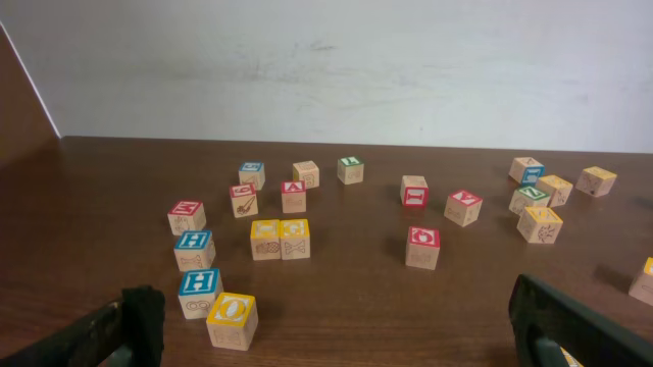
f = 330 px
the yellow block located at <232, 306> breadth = 3.1 centimetres
